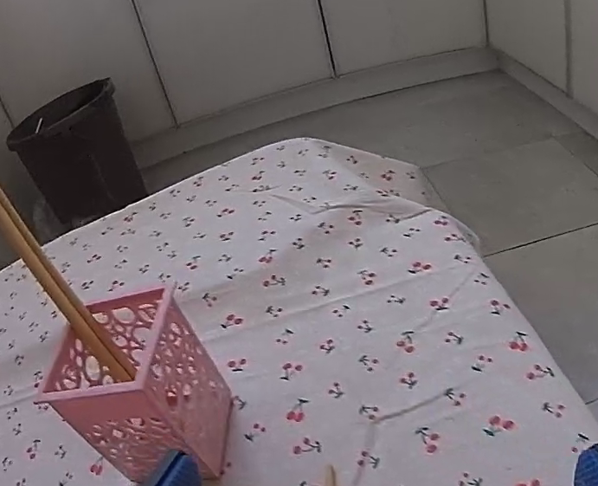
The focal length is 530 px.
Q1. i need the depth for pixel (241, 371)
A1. Around 36.5 cm

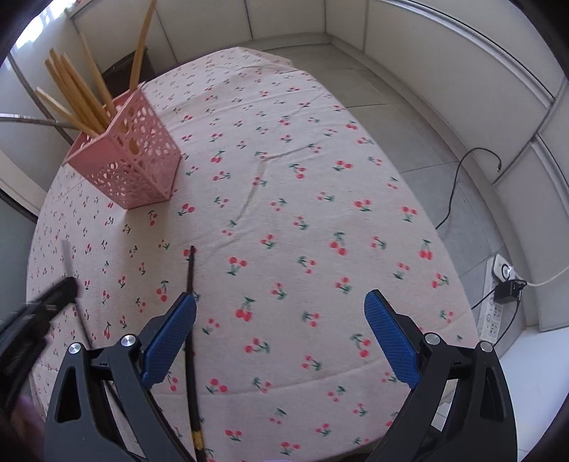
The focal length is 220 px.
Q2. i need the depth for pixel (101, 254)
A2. Around 18.3 cm

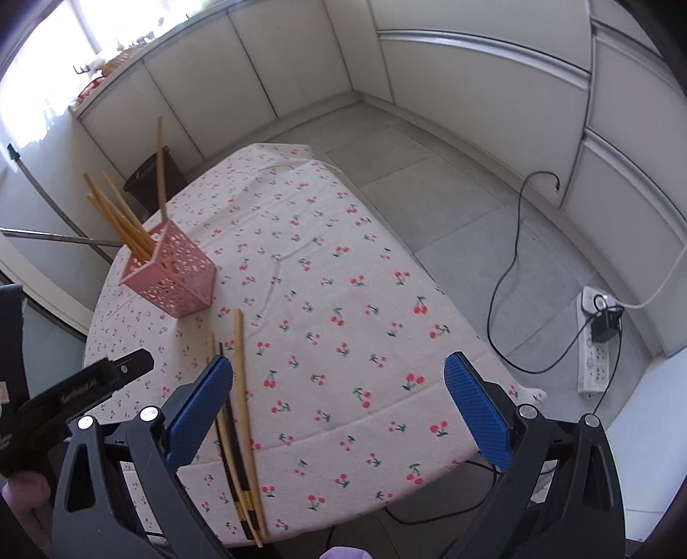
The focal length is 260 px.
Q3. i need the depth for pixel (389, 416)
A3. Around 18.3 cm

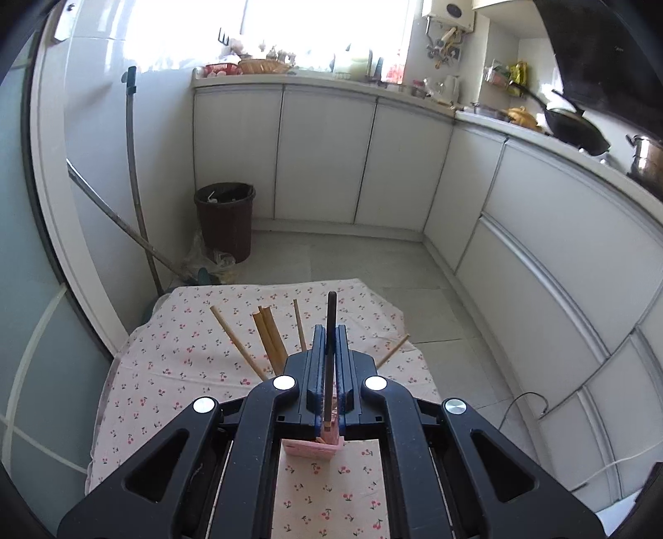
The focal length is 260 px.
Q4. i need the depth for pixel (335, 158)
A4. Around 105.7 cm

